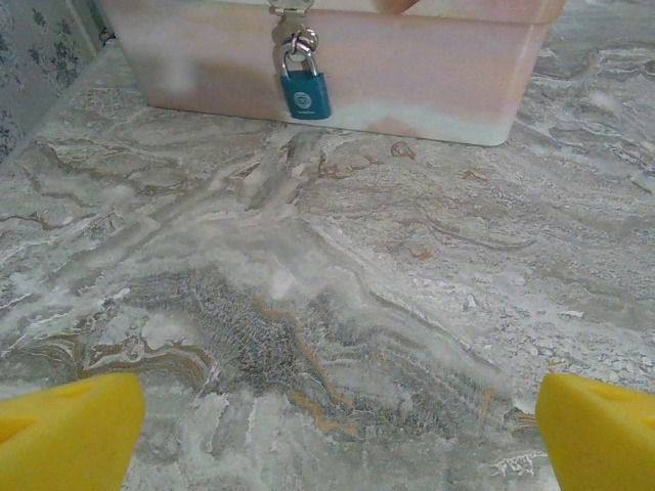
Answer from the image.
| shift to point the fingers at the box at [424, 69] | right 4 centimeters; up 7 centimeters |
| fingertip plane to the small blue padlock | 17 centimeters |
| wrist-cam gripper alignment to the small blue padlock | left 2 centimeters; up 6 centimeters |
| approach-axis distance from the jaw tips to the box | 16 centimeters |
